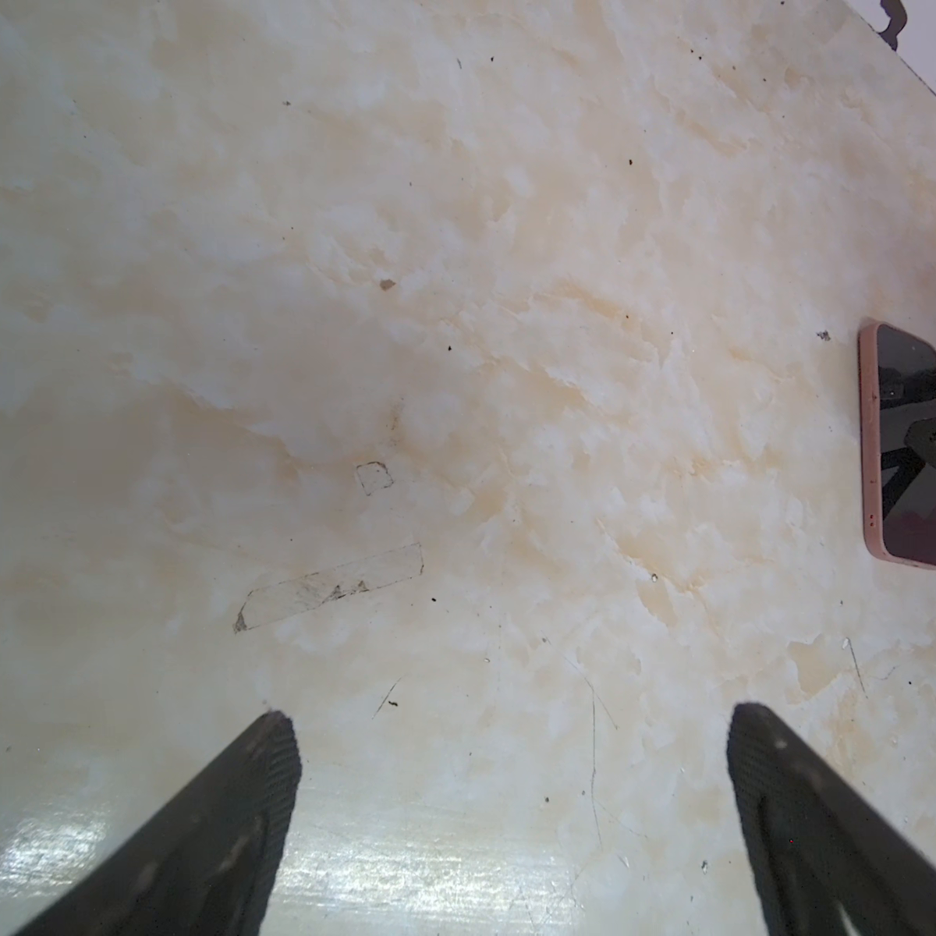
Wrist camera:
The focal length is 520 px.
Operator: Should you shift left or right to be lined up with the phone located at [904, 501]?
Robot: right
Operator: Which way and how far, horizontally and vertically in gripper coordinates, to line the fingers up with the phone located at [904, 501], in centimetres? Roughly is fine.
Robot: right: 26, then down: 9
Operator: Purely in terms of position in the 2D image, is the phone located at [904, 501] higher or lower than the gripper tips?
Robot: higher
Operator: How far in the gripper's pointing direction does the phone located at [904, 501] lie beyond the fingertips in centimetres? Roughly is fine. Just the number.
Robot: 22
